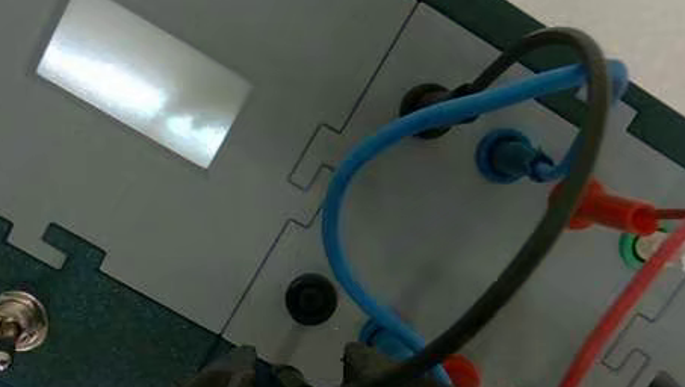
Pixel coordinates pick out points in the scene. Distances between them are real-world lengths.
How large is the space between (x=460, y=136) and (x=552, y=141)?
0.078ft

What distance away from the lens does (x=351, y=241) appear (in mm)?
170

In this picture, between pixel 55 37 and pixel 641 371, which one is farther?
pixel 641 371

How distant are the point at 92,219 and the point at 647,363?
0.155m

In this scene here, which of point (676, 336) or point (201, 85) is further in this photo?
point (676, 336)

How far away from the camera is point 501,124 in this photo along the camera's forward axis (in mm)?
170

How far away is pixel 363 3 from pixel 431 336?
0.288 ft

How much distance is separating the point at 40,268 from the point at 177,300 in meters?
0.038

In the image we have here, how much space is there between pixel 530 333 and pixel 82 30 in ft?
0.461

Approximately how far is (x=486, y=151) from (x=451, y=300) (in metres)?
0.040

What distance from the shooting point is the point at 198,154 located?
0.163 m

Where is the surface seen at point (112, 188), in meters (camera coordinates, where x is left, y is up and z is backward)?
(0.059, 0.001, -0.161)

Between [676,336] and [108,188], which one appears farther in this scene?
[676,336]

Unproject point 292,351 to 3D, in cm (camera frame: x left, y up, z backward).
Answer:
(1.4, -4.3, -17.2)

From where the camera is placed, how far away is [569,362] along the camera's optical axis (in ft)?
0.592

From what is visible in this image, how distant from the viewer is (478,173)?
171 millimetres

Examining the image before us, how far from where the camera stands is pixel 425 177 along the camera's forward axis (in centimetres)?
17.0

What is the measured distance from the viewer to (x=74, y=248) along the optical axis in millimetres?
162

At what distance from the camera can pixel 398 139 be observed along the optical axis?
0.164 meters

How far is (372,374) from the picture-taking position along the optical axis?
11.5 cm

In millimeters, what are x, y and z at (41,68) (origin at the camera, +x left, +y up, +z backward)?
(75, 31, -156)
